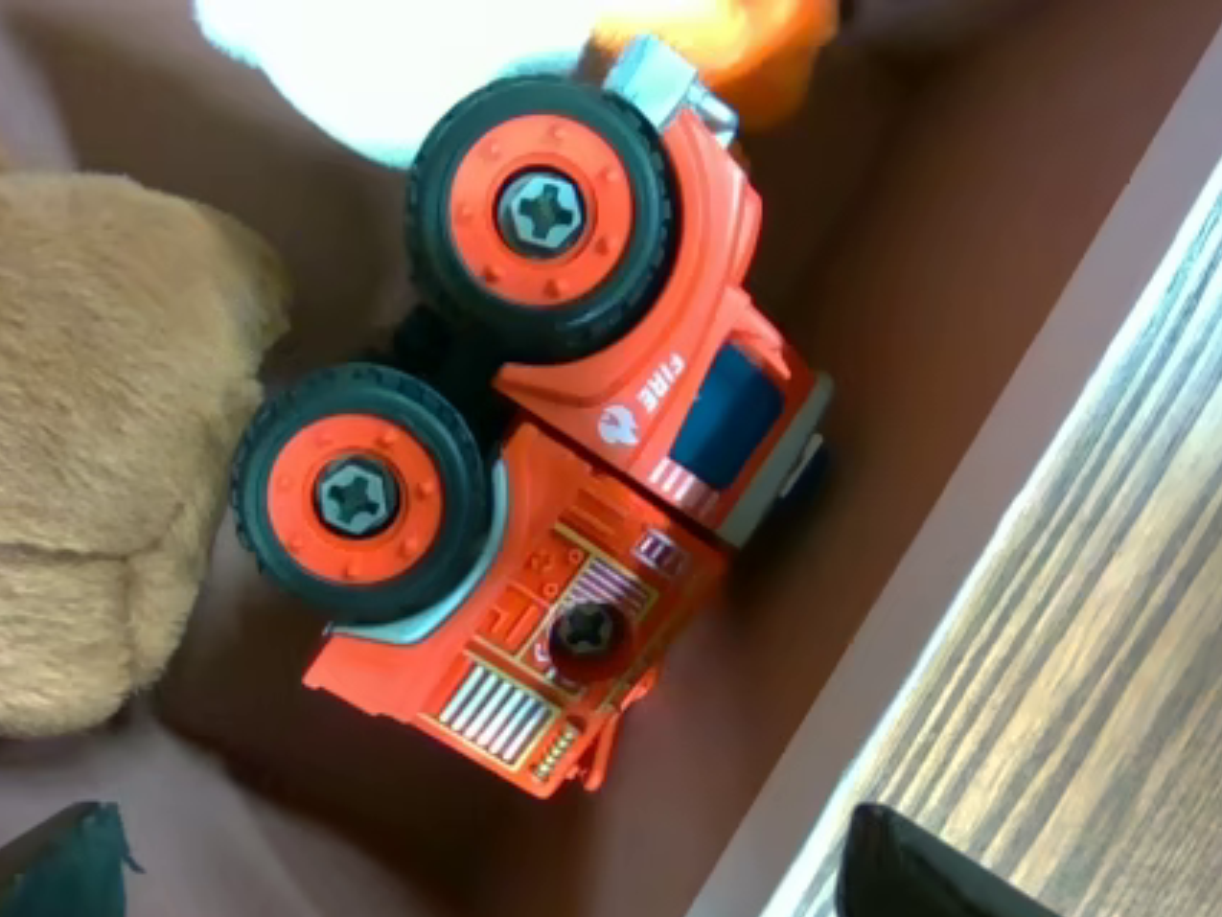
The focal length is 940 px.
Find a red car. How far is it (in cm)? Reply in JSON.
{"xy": [507, 487], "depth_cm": 12.4}
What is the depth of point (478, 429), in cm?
12.3
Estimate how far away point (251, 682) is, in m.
0.184
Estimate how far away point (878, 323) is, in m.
0.147
